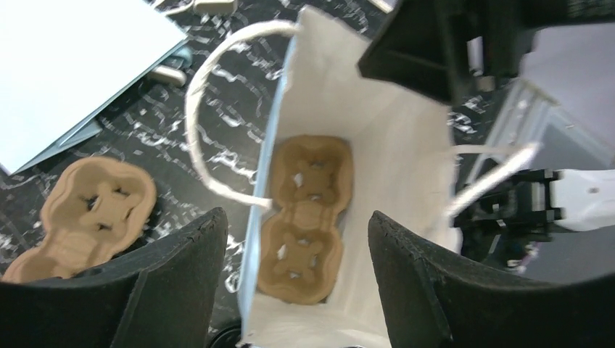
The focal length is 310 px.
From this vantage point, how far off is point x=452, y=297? 6.7 centimetres
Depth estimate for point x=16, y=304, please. 4.3 centimetres
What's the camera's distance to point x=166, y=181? 42.2 centimetres
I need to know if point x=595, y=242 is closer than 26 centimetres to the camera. no
